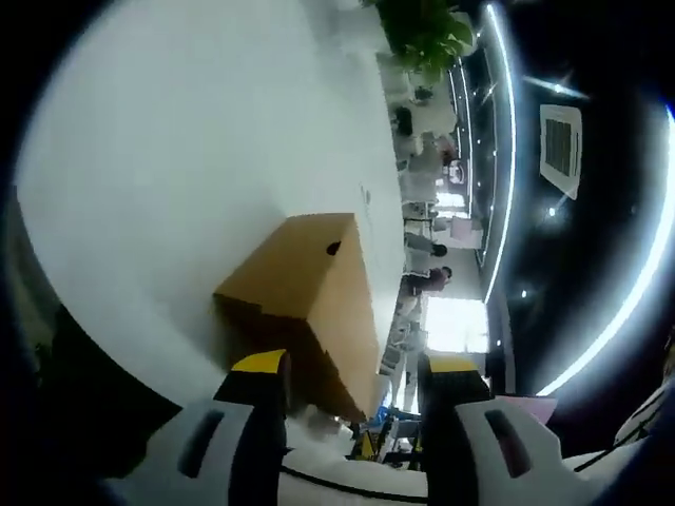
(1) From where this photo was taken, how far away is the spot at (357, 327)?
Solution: 253 millimeters
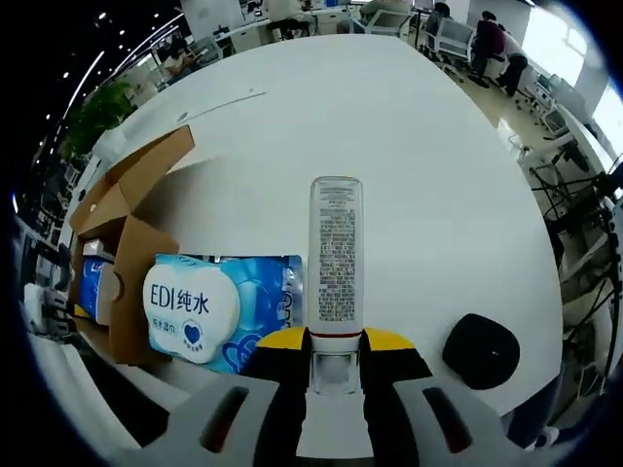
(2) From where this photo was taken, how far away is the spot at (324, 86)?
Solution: 238 millimeters
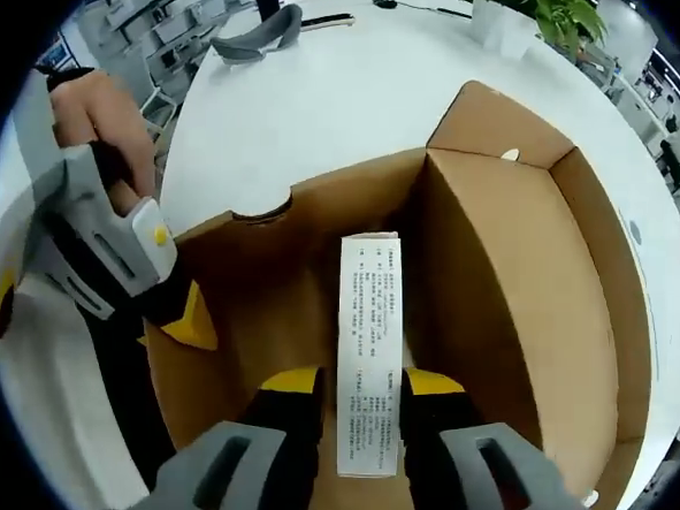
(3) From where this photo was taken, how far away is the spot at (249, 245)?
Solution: 119 millimeters
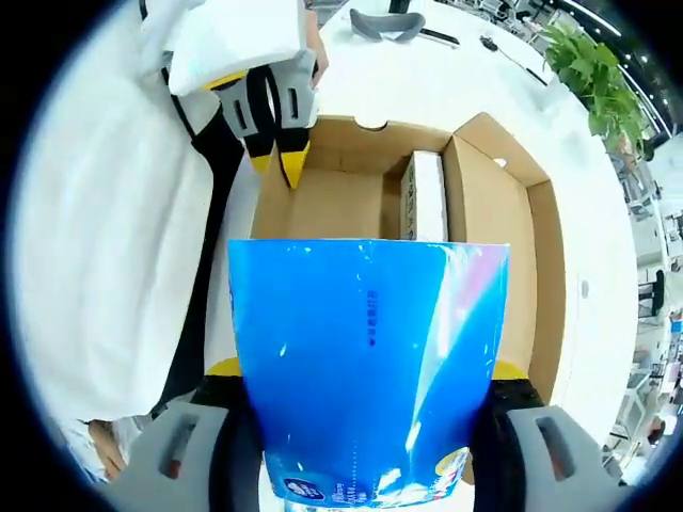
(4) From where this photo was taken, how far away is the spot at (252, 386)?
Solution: 62 millimeters
